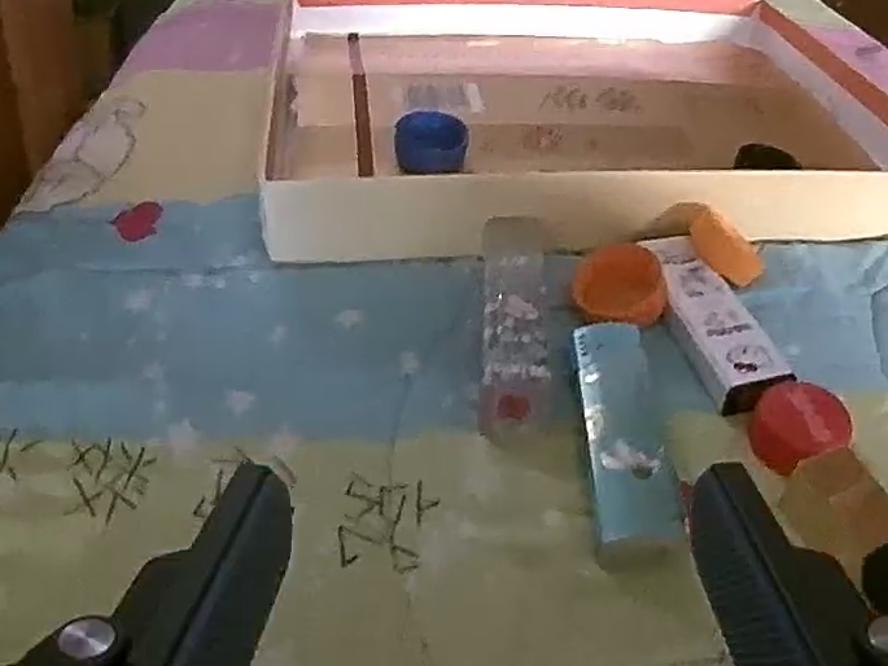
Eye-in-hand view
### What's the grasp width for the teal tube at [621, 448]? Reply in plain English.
The teal tube at [621, 448] has a width of 2.1 centimetres.

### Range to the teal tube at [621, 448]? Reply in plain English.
Along the camera's viewing axis, the teal tube at [621, 448] is 20.2 centimetres out.

